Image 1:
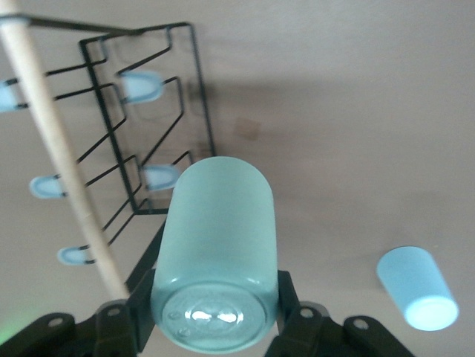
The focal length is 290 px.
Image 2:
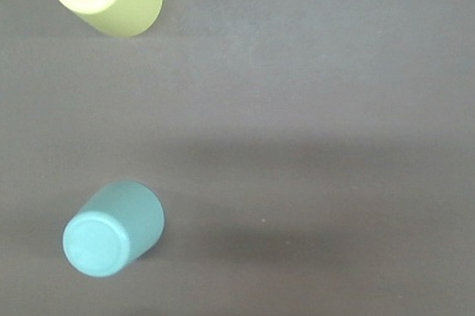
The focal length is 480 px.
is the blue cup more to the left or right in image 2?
left
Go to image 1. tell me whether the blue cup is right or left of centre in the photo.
right
